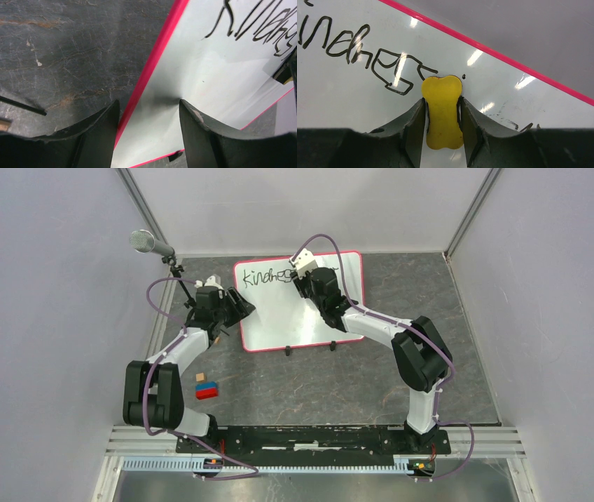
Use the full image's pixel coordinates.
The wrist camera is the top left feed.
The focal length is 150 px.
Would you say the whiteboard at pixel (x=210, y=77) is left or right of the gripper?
Right
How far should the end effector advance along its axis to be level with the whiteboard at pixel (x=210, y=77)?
1.7 cm
